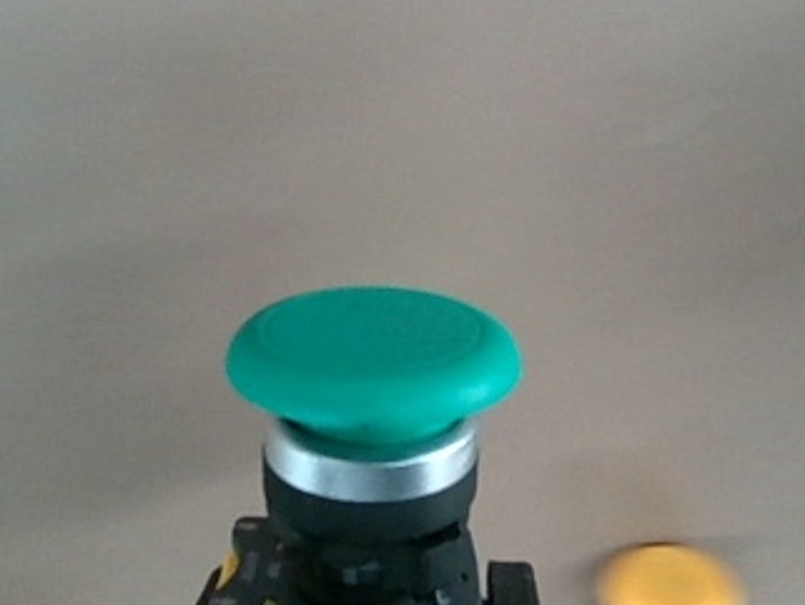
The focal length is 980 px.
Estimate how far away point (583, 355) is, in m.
0.299
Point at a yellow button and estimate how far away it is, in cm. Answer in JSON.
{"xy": [668, 598], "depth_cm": 30.5}
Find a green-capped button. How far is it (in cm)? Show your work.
Position in the image: (372, 367)
Edges: (254, 316), (486, 406)
Span in the image = √((486 − 254)² + (406 − 316)²) = 249 px
Real span ≈ 3.2 cm
Depth = focal length × real span / span in the image = 980 × 3.2 / 249 = 12.6 cm
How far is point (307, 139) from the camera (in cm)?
26.8
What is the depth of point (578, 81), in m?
0.267
